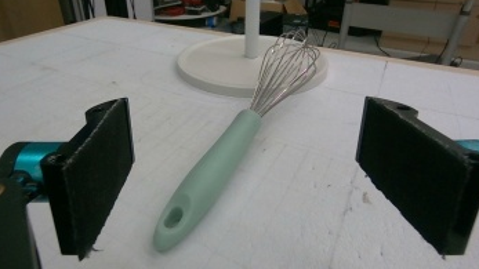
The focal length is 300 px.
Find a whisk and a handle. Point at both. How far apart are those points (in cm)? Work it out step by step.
Whisk: at (287, 66), depth ≈ 37.6 cm
Handle: at (198, 191), depth ≈ 18.7 cm
Difference in the image plane ≈ 14.3 cm
Depth difference = 37.6 - 18.7 = 18.9 cm
Distance = √(difference in the image plane² + depth difference²) = √(14.3² + 18.9²) = 23.7 cm
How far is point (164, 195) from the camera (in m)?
0.21
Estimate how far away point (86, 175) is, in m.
0.07
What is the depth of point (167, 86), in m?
0.37
